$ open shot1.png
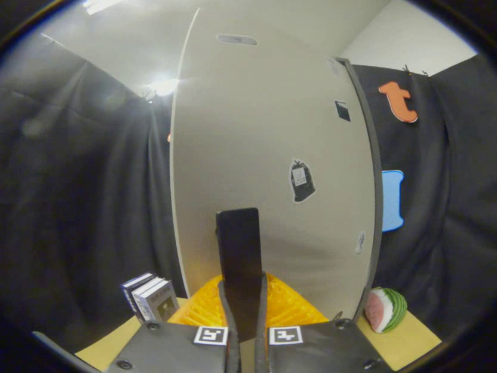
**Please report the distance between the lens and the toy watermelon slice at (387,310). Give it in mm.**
388 mm.

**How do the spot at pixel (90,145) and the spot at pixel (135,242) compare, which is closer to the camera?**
The spot at pixel (90,145).

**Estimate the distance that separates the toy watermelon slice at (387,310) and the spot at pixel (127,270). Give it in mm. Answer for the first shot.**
1101 mm.

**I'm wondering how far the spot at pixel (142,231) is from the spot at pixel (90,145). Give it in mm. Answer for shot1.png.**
559 mm.

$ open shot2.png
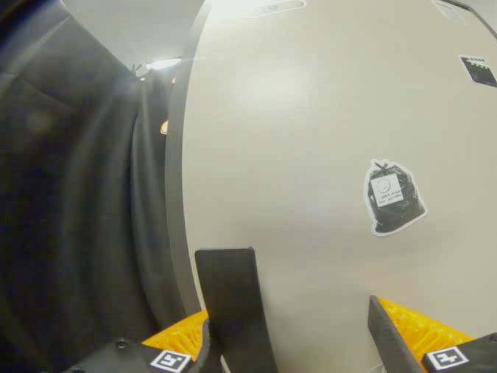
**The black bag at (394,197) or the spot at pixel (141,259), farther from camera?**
The spot at pixel (141,259).

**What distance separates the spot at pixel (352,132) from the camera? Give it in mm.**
123 mm.

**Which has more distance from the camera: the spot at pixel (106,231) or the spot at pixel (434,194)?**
The spot at pixel (106,231).

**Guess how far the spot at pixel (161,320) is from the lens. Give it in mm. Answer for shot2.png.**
726 mm.

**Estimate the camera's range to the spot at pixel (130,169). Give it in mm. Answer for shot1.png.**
861 mm.

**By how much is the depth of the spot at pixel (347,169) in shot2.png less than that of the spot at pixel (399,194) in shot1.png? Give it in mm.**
523 mm.

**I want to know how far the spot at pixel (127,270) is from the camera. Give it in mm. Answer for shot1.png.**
730 mm.

